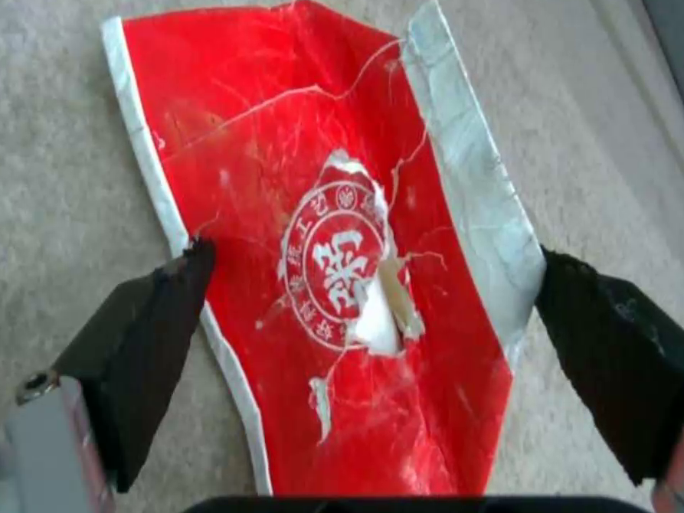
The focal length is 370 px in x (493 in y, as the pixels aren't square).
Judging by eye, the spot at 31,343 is 4.0 in from the camera.
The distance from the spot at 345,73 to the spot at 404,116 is 1.0 in.
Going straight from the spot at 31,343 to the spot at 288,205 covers 3.1 in.
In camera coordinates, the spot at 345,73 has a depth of 5.2 in.
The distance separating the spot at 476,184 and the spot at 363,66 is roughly 2.0 in.
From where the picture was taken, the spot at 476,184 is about 4.6 in away.
